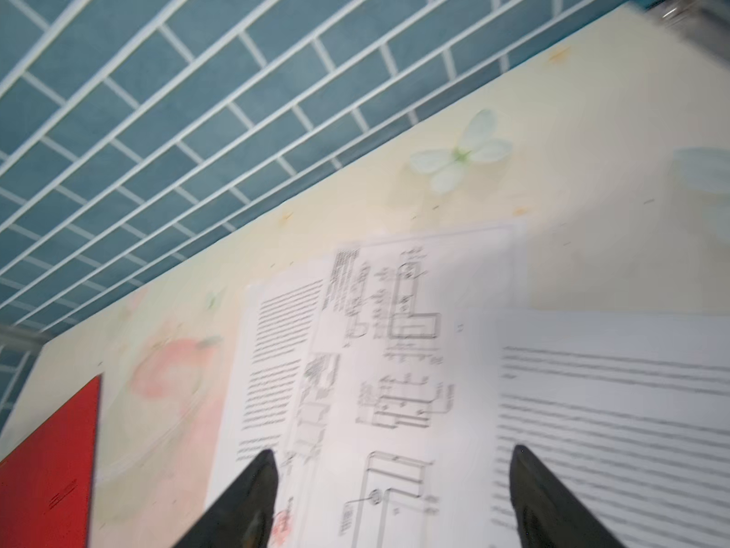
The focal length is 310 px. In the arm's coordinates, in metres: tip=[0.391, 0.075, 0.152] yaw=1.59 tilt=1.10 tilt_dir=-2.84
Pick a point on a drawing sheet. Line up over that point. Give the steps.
Drawing sheet: at (665, 412)
Spot straight below the gripper: (488, 477)
Offset right in the image ≈ 0.105 m
Offset up in the image ≈ 0.028 m
Image right, in the arm's axes = (cos(yaw), sin(yaw)) = (cos(1.59), sin(1.59)) = (-0.019, 1.000)
Image up, in the arm's axes = (-sin(yaw), cos(yaw)) = (-1.000, -0.019)
Move = offset right × image right + offset up × image up = 0.105 × (-0.019, 1.000) + 0.028 × (-1.000, -0.019) = (-0.030, 0.104) m
Target = tip + move = (0.391, 0.075) + (-0.030, 0.104) = (0.361, 0.179) m
Distance to move = √((-0.030)² + 0.104²) = 0.108 m
Lined up already (within 0.02 m)? 0.108 ≥ 0.02, so no
